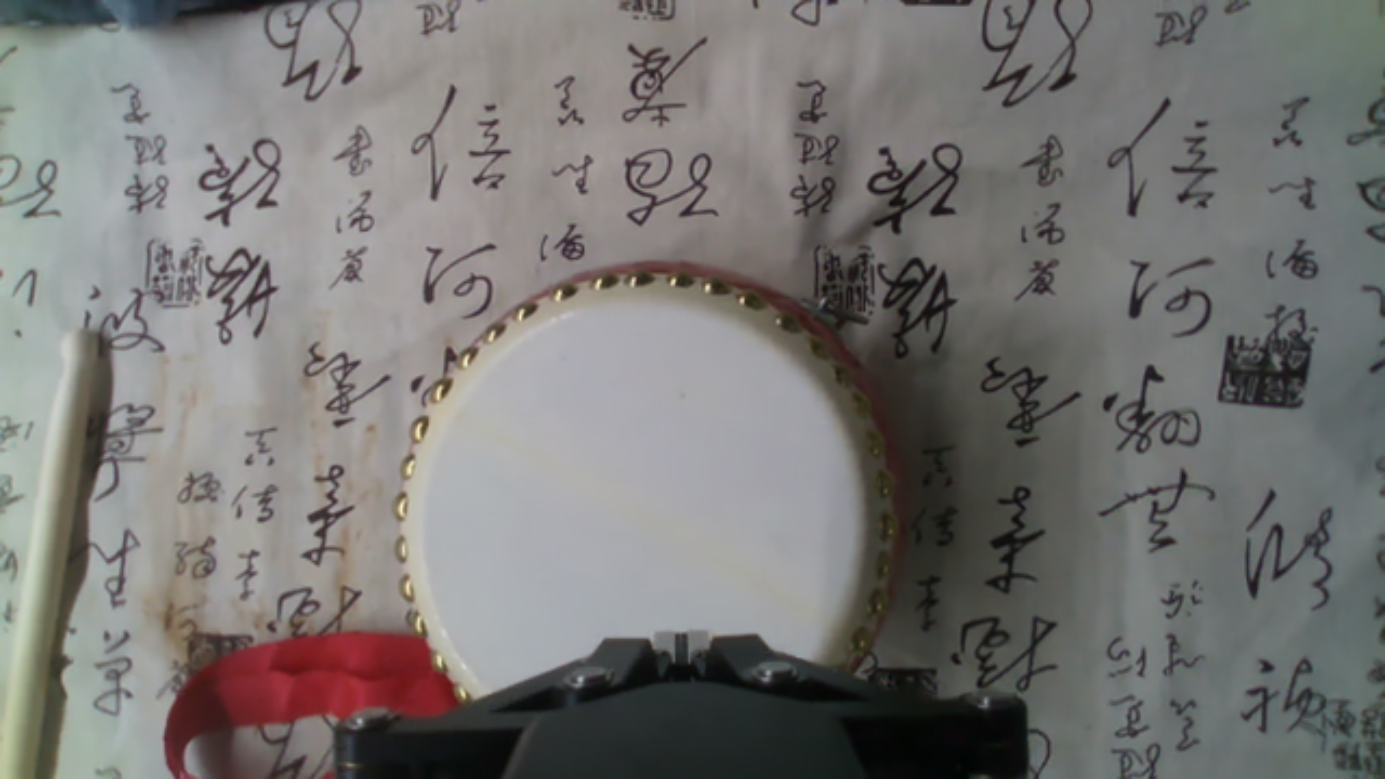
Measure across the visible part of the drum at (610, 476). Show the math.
True span ≈ 16.1 cm
Opposite edges: (398, 495), (888, 452)
Apparent span = √((888 − 398)² + (495 − 452)²) = 492 px
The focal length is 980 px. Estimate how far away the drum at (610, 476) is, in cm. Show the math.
Depth = focal length × true span / apparent span = 980 × 16.1 / 492 = 32.1 cm
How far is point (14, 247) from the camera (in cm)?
45.3
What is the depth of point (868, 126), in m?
0.418
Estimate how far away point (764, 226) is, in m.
0.418
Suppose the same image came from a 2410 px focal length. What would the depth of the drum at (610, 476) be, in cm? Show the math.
Depth = focal length × true span / apparent span = 2410 × 16.1 / 492 = 78.9 cm
